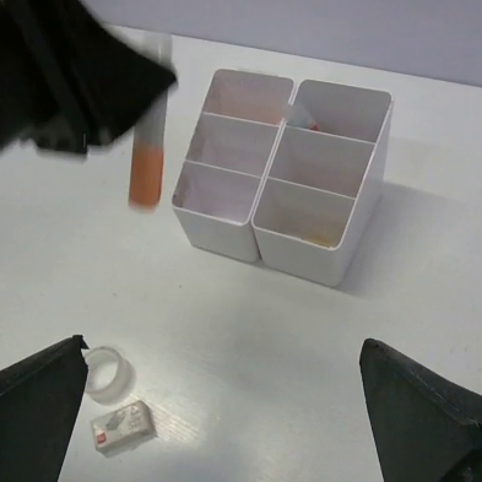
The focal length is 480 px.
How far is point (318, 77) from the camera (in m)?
0.677
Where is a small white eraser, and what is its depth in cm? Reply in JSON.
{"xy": [124, 428], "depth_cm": 45.2}
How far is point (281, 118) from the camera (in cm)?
52.4
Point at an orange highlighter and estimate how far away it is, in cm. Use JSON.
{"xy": [149, 133], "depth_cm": 31.5}
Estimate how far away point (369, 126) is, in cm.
48.6
